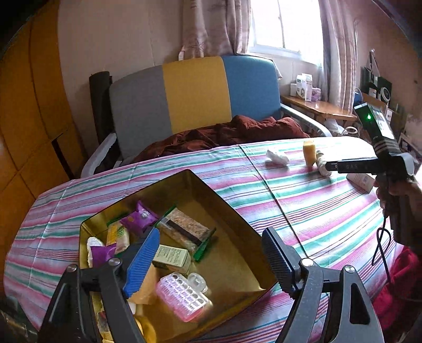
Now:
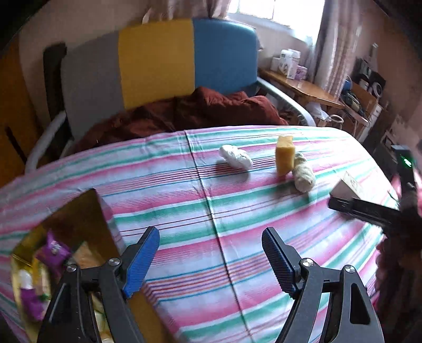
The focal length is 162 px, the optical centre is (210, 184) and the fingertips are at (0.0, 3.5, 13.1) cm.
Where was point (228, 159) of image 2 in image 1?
[273, 158]
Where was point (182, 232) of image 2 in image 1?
[252, 198]
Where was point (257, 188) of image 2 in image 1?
[294, 174]
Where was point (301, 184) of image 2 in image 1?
[323, 169]
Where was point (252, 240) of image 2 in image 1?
[298, 201]
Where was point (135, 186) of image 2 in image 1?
[212, 175]
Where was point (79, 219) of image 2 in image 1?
[167, 195]
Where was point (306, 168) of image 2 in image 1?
[325, 159]
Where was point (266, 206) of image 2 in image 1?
[302, 184]
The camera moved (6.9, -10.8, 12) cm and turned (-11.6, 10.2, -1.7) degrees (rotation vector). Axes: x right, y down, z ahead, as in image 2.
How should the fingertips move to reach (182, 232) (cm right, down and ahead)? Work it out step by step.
Same point in image 1: (252, 198)
Lens distortion: small
Without the rotation = (252, 198) rotated by (11.6, -10.2, 1.7) degrees = (222, 166)
Parallax in y = 166 - 232 = -66 px
Pixels from centre = 166 - 184 = -18 px
Depth = (focal length · move down - pixels from centre · move ahead) / parallax = (162 · (-10.8) - (-18) · 12) / (-66) = (-1749.6 - (-216)) / (-66) = -1533.6 / (-66) = 23.2 cm
Right of the camera ≈ -4.1 cm
Down from the camera ≈ 7.2 cm
Offset = (right, down, depth) - fingertips = (-4.1, 7.2, 23.2) - (0.0, 3.5, 13.1) = (-4.1, 3.7, 10.1) cm
Between the fingers? no
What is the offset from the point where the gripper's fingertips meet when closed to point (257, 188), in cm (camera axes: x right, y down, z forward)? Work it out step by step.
Same point in image 1: (294, 174)
Lens distortion: large, but it mostly cancels out here
Without the rotation = (294, 174) rotated by (11.6, -10.2, 1.7) degrees = (263, 144)
Parallax in y = 144 - 188 = -44 px
Pixels from centre = 144 - 184 = -40 px
Depth = (focal length · move down - pixels from centre · move ahead) / parallax = (162 · (-10.8) - (-40) · 12) / (-44) = (-1749.6 - (-480)) / (-44) = -1269.6 / (-44) = 28.9 cm
Right of the camera ≈ 8.7 cm
Down from the camera ≈ 0.7 cm
Offset = (right, down, depth) - fingertips = (8.7, 0.7, 28.9) - (0.0, 3.5, 13.1) = (8.7, -2.8, 15.8) cm
Between the fingers? no
